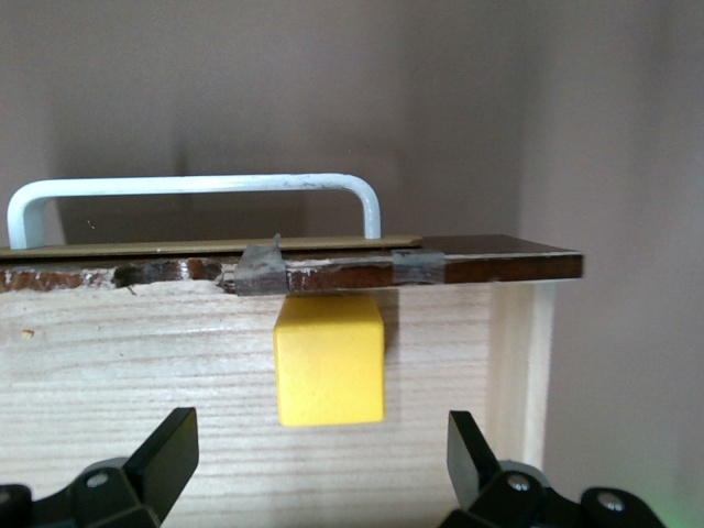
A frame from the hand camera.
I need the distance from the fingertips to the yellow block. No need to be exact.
The fingertips are 0.04 metres from the yellow block.
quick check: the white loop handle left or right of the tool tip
Going by the photo, left.
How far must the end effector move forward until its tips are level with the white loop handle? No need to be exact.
0.04 metres in the pointing direction.
